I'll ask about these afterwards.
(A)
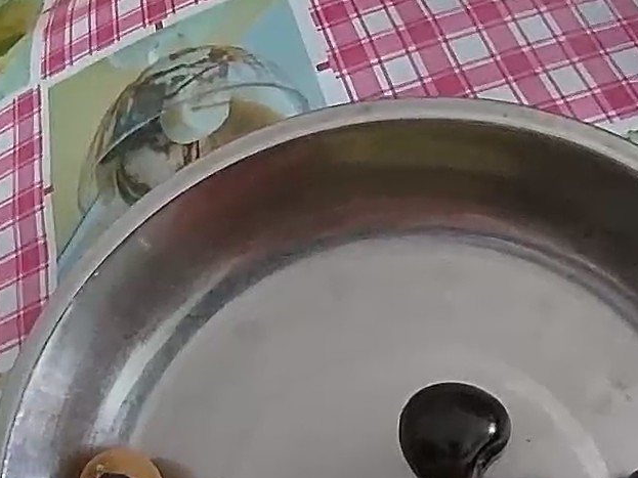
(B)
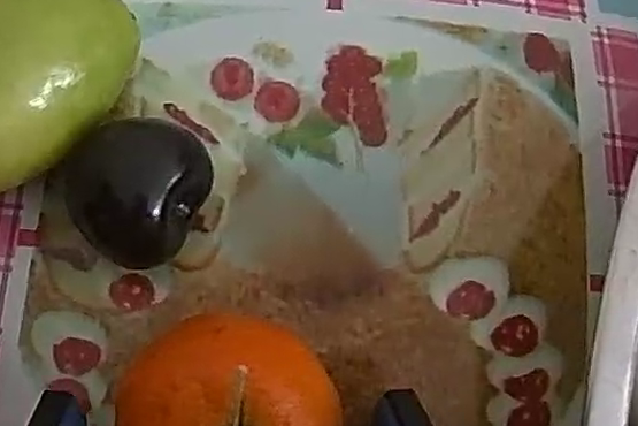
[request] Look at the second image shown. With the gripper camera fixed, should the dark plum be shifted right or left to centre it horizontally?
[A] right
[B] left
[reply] A
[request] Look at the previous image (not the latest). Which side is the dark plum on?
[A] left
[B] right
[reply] B
